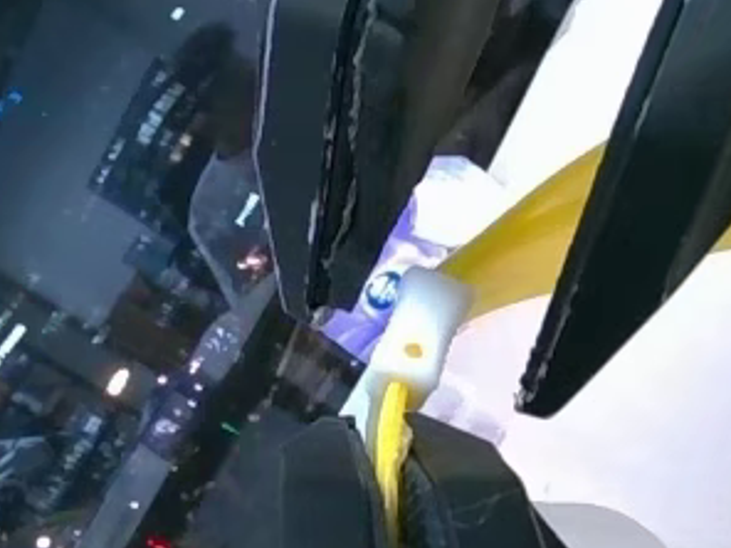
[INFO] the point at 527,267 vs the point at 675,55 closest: The point at 675,55.
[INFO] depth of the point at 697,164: 7.6 centimetres.
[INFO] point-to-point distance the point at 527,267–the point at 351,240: 2.4 centimetres.
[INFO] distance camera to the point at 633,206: 7.8 centimetres.
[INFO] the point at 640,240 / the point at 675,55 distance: 1.4 centimetres.
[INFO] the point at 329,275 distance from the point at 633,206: 2.8 centimetres.
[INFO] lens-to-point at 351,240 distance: 9.2 centimetres.
